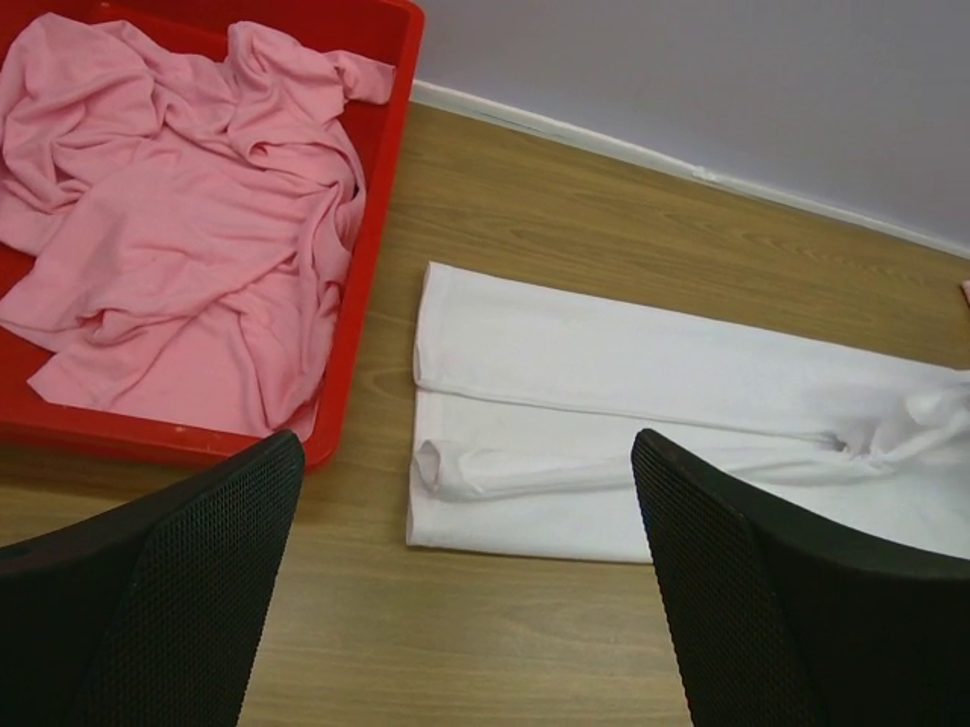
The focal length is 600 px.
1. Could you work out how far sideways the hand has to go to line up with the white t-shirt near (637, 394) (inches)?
4.9 inches right
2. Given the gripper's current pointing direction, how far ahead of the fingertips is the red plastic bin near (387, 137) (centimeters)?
31.9 centimeters
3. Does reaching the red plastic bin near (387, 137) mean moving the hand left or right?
Left
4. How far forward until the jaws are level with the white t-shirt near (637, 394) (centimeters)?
20.5 centimeters
